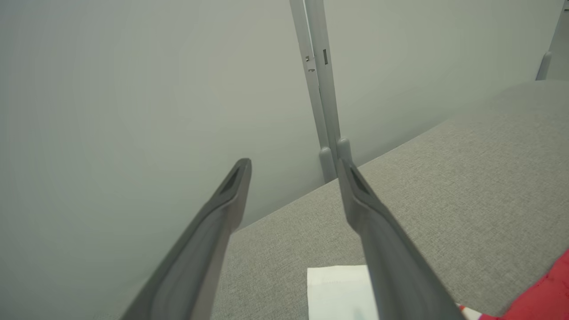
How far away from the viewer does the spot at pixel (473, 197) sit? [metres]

About 0.264 m from the camera.

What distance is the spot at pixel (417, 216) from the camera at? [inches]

Maybe 10.4 in.

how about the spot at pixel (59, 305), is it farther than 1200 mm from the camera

no

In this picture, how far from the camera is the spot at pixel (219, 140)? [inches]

About 19.9 in.

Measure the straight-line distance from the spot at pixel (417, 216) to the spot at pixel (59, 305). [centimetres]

It comes to 85.7 cm.

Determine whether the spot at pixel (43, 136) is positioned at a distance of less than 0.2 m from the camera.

no

